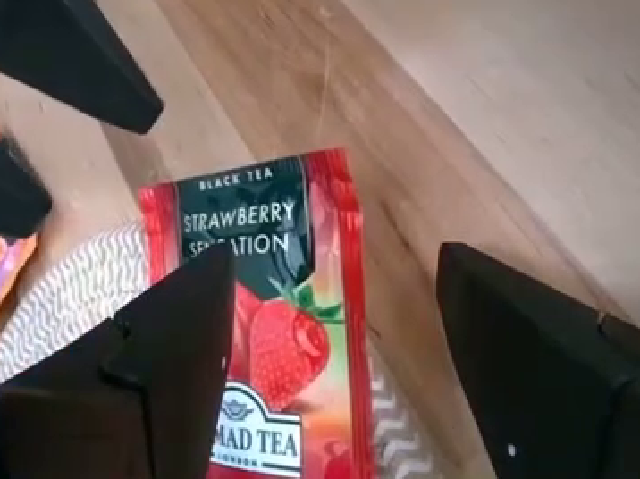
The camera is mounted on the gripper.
L/R of the red sachet near (277, 311) w.r.t. gripper ... Left
the red sachet near (277, 311) vertical misalignment, end effector frame ... 0.015 m down
fingers to the red sachet near (277, 311) forward along the gripper's pointing direction ... 0.005 m
